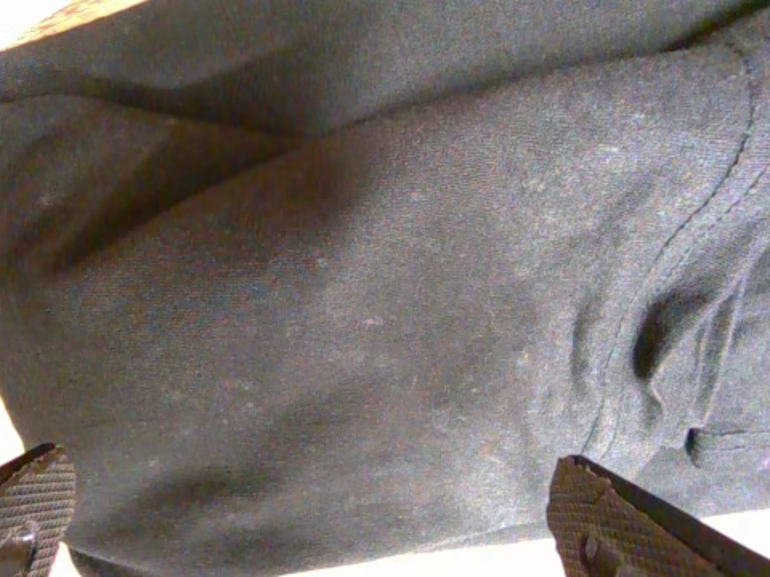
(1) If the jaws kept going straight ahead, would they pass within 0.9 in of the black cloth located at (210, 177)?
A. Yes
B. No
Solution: B
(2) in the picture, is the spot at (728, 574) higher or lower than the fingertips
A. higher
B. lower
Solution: B
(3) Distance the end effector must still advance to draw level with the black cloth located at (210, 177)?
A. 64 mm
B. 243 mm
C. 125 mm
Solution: A
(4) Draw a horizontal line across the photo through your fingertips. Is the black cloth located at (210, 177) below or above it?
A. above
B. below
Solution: A
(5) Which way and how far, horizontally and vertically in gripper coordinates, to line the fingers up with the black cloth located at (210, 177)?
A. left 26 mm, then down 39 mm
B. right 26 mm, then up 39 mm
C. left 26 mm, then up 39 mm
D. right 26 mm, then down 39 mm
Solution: C
